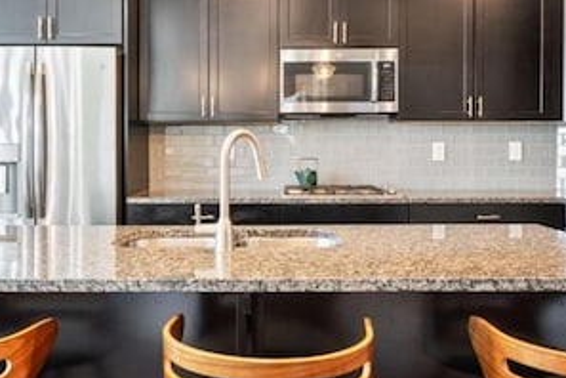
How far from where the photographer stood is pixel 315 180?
4032 millimetres

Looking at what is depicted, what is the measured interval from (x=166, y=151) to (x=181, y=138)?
13 centimetres

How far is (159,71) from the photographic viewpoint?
3.82 meters

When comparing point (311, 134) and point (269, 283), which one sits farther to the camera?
point (311, 134)

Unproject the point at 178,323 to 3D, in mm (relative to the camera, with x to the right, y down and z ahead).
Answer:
(-241, 309, 1495)

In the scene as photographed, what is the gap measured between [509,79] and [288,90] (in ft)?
4.44

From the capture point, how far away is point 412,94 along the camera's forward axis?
3792 millimetres

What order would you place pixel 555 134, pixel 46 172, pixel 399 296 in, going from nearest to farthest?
pixel 399 296
pixel 46 172
pixel 555 134

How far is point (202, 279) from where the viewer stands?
55.7 inches

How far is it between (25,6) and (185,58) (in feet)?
3.05

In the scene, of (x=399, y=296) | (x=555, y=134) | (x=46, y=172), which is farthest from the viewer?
(x=555, y=134)

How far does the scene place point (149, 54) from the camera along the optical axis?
3.82 meters

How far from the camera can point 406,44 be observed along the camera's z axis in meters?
3.76

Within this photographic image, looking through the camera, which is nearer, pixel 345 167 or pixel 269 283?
pixel 269 283

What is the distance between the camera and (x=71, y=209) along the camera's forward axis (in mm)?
3415

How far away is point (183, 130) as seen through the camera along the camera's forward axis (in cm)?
417

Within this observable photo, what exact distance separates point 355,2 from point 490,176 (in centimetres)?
147

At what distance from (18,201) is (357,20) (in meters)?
2.16

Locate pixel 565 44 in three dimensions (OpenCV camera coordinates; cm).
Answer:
(172, -88, 376)

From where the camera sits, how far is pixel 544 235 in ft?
6.76

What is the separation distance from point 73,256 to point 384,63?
2516 millimetres

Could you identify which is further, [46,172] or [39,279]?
[46,172]

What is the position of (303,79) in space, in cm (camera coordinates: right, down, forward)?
(13, -66, 376)
